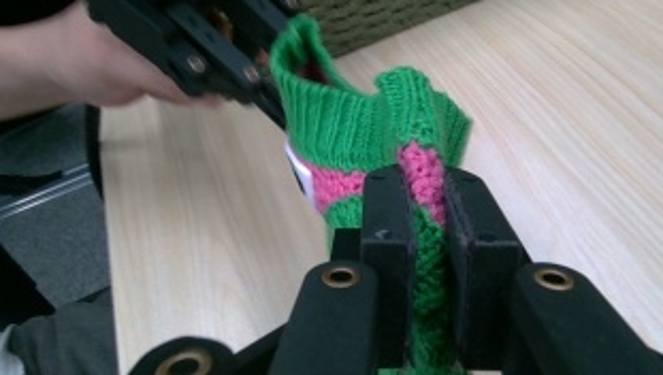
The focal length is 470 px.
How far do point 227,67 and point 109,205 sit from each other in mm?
204

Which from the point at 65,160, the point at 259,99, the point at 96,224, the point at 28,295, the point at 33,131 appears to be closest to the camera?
the point at 259,99

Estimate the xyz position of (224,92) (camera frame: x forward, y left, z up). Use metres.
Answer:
(0.203, 0.045, 0.041)

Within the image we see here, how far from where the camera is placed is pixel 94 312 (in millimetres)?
412

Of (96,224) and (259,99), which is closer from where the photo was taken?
(259,99)

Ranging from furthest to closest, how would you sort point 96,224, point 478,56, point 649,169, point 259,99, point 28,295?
point 96,224, point 28,295, point 478,56, point 649,169, point 259,99

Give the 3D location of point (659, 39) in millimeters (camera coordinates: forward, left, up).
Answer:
(320, -245, 111)

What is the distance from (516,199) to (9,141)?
164.3 centimetres

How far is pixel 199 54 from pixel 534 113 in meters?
0.23

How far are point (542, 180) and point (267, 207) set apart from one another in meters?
0.18

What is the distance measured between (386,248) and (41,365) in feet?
1.40

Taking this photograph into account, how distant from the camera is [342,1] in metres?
0.35

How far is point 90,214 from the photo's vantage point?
125.1 centimetres

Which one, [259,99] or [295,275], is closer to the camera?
[259,99]

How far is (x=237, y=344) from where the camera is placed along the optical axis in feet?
0.87

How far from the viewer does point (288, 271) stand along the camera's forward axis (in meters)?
0.28

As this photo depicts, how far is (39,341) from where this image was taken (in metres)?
0.41

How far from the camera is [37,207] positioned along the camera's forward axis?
131.0 cm

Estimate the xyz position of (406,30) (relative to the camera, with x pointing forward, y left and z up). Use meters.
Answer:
(0.392, -0.065, 0.136)

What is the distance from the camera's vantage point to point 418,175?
4.01 inches

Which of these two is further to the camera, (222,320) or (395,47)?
(395,47)

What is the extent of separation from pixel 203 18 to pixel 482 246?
17.3 cm

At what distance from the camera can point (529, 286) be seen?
0.213 ft
